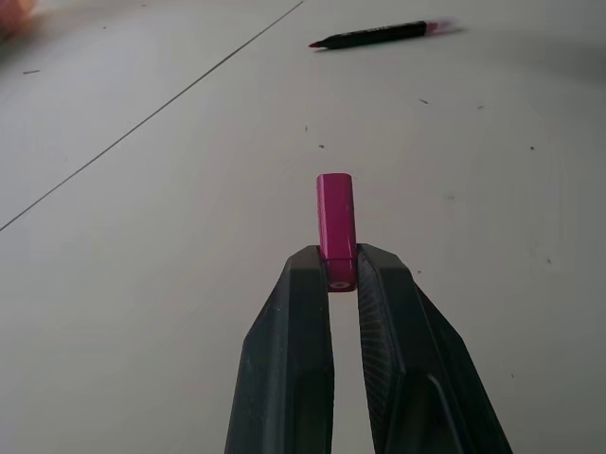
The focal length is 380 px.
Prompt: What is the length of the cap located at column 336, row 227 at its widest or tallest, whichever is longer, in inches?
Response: approx. 1.3 inches

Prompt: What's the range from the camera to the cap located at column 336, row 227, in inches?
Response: approx. 3.9 inches

